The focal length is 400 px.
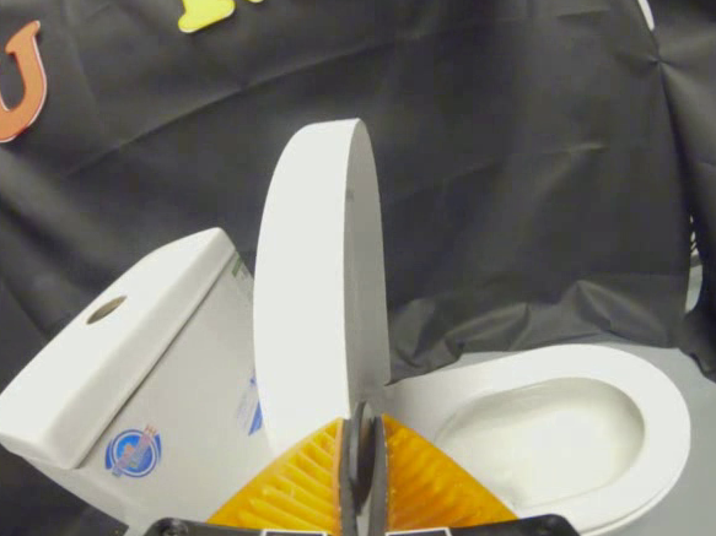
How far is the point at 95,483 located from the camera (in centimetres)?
17.8

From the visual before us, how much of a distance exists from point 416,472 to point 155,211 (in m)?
0.972

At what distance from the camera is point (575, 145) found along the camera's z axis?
85.1 centimetres

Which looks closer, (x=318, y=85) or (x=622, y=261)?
(x=318, y=85)

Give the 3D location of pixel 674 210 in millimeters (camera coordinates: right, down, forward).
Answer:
(876, -183, 819)

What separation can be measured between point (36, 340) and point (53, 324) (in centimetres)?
9.6

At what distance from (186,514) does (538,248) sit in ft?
3.519

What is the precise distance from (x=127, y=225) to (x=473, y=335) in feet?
3.475

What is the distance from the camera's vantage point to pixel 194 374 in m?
0.327

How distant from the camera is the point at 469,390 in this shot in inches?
18.25

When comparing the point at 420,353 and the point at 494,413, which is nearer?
the point at 494,413

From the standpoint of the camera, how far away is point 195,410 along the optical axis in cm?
30.7

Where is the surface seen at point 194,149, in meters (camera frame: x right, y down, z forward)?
(-0.379, -0.315, 0.823)

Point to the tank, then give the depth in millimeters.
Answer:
(128, 359), 257 millimeters

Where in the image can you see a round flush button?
[106, 309]

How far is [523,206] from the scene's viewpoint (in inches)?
38.52

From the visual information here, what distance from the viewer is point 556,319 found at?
43.15 inches

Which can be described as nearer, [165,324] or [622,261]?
[165,324]

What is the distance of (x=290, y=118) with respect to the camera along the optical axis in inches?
32.03

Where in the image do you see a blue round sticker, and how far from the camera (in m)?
[134,453], 0.221 m
